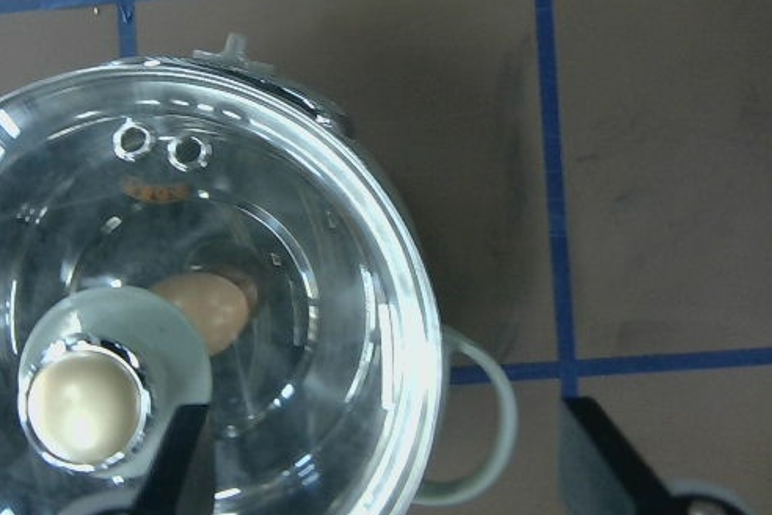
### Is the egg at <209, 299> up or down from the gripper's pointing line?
Down

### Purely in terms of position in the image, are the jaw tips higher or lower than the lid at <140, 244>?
Lower

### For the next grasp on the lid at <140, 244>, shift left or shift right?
Left

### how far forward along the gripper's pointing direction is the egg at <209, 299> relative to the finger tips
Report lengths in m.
Roughly 0.18 m

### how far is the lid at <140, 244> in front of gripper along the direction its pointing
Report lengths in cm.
Roughly 22 cm

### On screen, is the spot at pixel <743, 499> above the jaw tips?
No

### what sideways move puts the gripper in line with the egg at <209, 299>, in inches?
3 in to the left

